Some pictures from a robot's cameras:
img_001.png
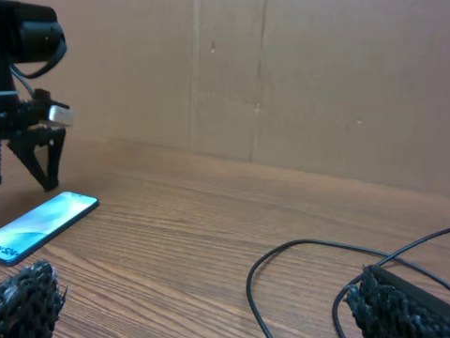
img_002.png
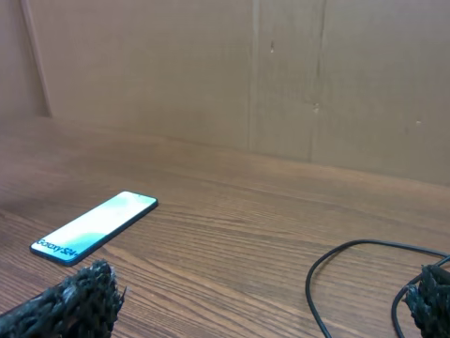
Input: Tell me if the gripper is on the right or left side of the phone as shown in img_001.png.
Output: Right
